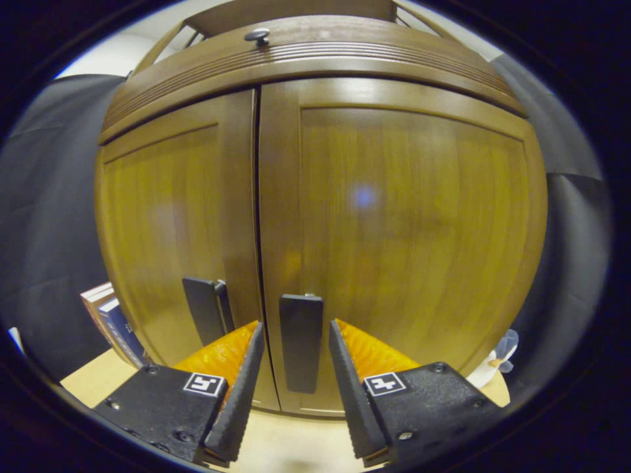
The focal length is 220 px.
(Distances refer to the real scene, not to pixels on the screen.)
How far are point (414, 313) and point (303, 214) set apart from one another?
0.138 m

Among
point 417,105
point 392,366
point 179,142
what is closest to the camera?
point 392,366

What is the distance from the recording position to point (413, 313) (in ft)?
0.535

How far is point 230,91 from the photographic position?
13.4 centimetres

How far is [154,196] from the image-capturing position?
164mm

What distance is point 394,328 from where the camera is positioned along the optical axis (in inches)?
6.66

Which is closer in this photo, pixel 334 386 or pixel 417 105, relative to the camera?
pixel 417 105

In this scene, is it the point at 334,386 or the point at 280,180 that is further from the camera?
the point at 334,386

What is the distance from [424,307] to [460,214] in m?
0.095

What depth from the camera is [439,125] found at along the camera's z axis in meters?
0.122

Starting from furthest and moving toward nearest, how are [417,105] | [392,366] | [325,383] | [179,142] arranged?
[325,383] > [179,142] > [417,105] > [392,366]

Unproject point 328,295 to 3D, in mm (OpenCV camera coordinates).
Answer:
(11, 55, 167)

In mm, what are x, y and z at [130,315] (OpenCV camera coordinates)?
(-304, 149, 225)

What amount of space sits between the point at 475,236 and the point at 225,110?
0.791 ft

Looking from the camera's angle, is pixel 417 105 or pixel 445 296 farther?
pixel 445 296

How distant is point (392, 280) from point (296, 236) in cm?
8.5

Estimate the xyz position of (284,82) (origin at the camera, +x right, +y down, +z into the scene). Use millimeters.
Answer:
(-21, -144, 128)

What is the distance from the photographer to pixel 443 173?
132 mm

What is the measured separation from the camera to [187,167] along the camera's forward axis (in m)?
0.154

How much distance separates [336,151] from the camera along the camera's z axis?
14.0 centimetres

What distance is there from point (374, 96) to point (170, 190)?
7.92 inches

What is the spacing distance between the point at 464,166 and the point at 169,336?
41.2 cm

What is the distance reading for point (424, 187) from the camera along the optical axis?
13.7 cm
